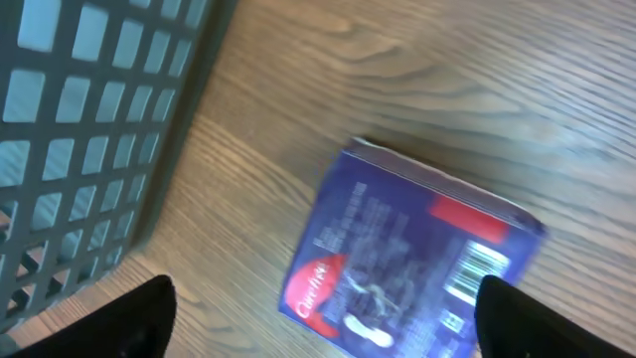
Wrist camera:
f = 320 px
By how much should the gripper move forward to bring its tips level with the white script logo? Round it.
Around 0.08 m to go.
What's the straight-line gap from fingertip to the barcode? Round it.
approx 0.11 m
